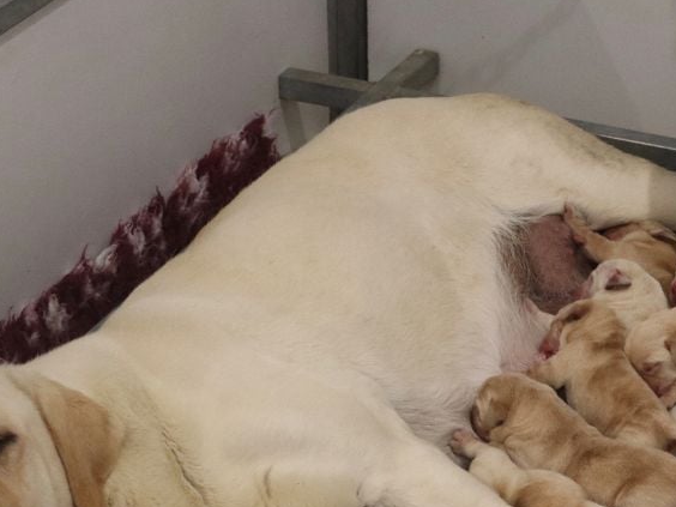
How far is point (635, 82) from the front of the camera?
322 centimetres

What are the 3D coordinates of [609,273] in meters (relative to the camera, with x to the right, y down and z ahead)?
(0.46, 0.03, 2.58)

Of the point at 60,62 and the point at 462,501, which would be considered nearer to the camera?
the point at 462,501

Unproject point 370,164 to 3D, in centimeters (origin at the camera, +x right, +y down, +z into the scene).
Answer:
(6, -15, 262)

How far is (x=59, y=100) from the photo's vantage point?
264cm

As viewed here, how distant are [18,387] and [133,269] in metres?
0.98

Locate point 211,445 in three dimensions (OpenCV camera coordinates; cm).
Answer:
(-17, 25, 205)

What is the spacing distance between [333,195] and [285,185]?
83mm

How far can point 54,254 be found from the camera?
2722 mm

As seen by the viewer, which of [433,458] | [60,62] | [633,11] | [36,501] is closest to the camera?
[36,501]

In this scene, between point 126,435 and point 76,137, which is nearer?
point 126,435

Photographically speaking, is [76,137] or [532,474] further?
[76,137]

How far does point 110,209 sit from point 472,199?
0.67m

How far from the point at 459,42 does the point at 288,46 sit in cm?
37

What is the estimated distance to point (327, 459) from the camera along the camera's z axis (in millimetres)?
2101

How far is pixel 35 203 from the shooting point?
8.65ft

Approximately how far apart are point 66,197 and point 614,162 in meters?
0.98

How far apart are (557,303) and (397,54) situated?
93cm

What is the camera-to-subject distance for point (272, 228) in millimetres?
2425

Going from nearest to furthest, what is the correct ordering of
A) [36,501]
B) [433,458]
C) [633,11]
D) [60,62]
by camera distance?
1. [36,501]
2. [433,458]
3. [60,62]
4. [633,11]

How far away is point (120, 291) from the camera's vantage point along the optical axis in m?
2.86

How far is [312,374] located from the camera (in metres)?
2.23

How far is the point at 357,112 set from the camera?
277 centimetres
